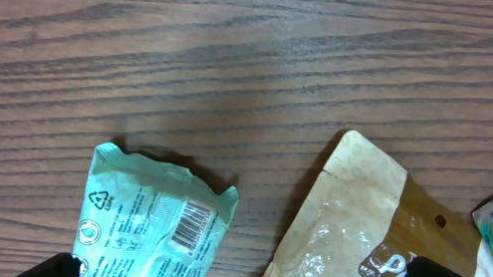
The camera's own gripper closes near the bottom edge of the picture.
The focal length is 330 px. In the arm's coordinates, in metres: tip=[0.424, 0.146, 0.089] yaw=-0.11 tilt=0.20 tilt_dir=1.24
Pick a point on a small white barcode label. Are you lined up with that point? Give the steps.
Small white barcode label: at (198, 213)
Spot straight below the gripper: (243, 176)
Offset right in the picture ≈ -0.024 m
Offset up in the picture ≈ -0.014 m
Picture right, in the arm's axes = (cos(yaw), sin(yaw)) = (cos(-0.11), sin(-0.11)) = (0.994, -0.110)
Picture up, in the arm's axes = (-sin(yaw), cos(yaw)) = (0.110, 0.994)
Move = offset right · picture right + offset up · picture up = -0.024 · (0.994, -0.110) + (-0.014) · (0.110, 0.994) = (-0.025, -0.011) m
New position = tip + move = (0.424, 0.146) + (-0.025, -0.011) = (0.399, 0.135) m
Length of the move = √((-0.025)² + (-0.011)²) = 0.027 m
Lined up (within 0.02 m)? 0.027 ≥ 0.02, so no
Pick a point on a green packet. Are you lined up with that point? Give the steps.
Green packet: at (156, 216)
Spot straight below the gripper: (243, 176)
Offset right in the picture ≈ -0.045 m
Offset up in the picture ≈ -0.014 m
Picture right, in the arm's axes = (cos(yaw), sin(yaw)) = (cos(-0.11), sin(-0.11)) = (0.994, -0.110)
Picture up, in the arm's axes = (-sin(yaw), cos(yaw)) = (0.110, 0.994)
Move = offset right · picture right + offset up · picture up = -0.045 · (0.994, -0.110) + (-0.014) · (0.110, 0.994) = (-0.046, -0.009) m
New position = tip + move = (0.424, 0.146) + (-0.046, -0.009) = (0.378, 0.137) m
Length of the move = √((-0.046)² + (-0.009)²) = 0.047 m
Lined up (within 0.02 m)? 0.047 ≥ 0.02, so no
